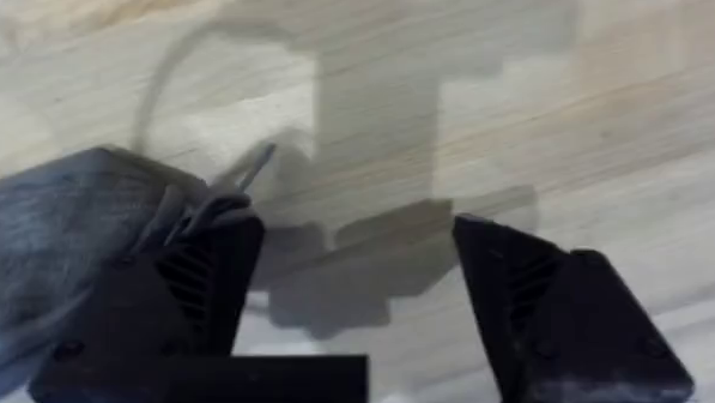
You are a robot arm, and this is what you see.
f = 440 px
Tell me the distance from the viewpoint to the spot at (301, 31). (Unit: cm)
19.7 centimetres
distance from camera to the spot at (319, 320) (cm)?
23.5 centimetres
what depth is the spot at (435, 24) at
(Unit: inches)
7.9 inches
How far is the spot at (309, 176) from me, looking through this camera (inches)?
8.5 inches
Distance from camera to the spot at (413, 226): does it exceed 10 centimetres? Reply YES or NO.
YES
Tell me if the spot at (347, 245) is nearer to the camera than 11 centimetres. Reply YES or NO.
NO
